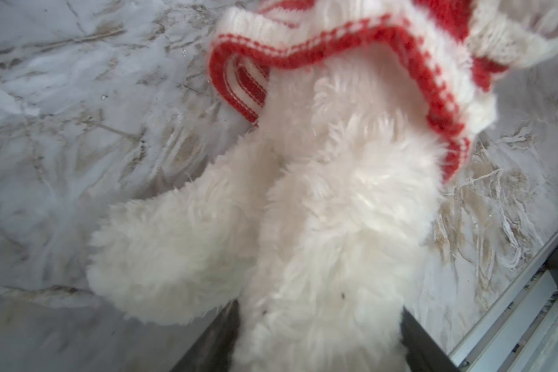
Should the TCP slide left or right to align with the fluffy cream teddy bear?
right
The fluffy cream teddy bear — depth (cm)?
roughly 6.8 cm
